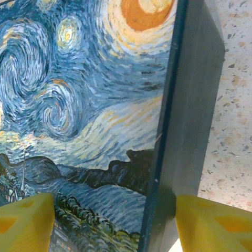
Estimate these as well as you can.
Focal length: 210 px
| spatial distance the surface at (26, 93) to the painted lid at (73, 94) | 3.6 cm |
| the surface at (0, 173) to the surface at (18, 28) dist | 8.4 cm |
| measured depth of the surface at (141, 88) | 6.6 cm |
